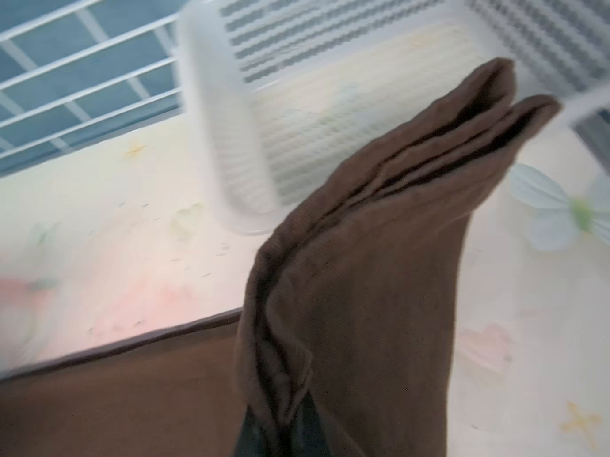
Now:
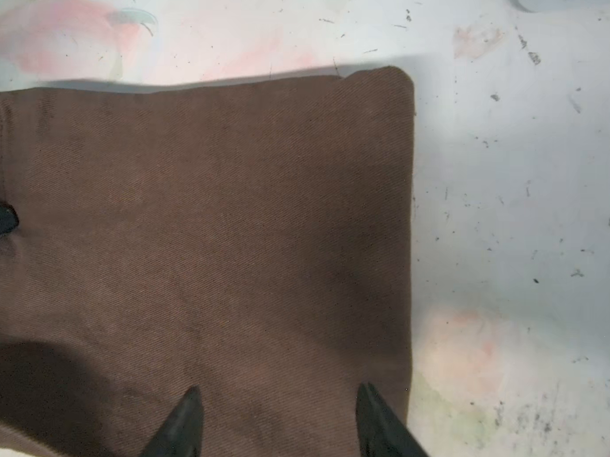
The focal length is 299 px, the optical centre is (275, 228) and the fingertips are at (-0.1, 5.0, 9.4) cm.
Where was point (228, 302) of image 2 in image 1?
out of view
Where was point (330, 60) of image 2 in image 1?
[182, 286]
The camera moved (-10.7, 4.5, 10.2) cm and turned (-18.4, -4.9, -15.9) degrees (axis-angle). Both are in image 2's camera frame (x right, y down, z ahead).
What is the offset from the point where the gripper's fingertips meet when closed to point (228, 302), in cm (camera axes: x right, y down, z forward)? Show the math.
In image 1: out of view, so can't triangulate
Depth by eye ≈ 18.3 cm
Right of the camera ≈ -2.8 cm
Down from the camera ≈ 4.3 cm
Offset = (right, down, depth) − fingertips = (-2.8, 4.3, 18.3) − (-0.1, 5.0, 9.4) = (-2.7, -0.7, 8.9) cm
Is that point where the fingertips would close? no
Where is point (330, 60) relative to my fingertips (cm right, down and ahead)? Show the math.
In image 1: (182, 286)
Lens distortion: small
Corrected for the turn = (182, 286) rotated by (18.4, 4.9, 15.9) degrees = (210, 166)
Parallax in x = 210 − 330 = -120 px
Pixels from centre = 210 − 275 = -65 px
Depth = (focal length × move right − pixels from centre × move ahead) ÷ parallax = (299 × (-10.7) − (-65) × 10.2) ÷ (-120) = (-3199.3 − (-663)) ÷ (-120) = -2536.3 ÷ (-120) = 21.1 cm
Right of the camera ≈ 4.0 cm
Down from the camera ≈ -11.1 cm
Offset = (right, down, depth) − fingertips = (4.0, -11.1, 21.1) − (-0.1, 5.0, 9.4) = (4.1, -16.1, 11.7) cm
Is that point where the fingertips would close? no
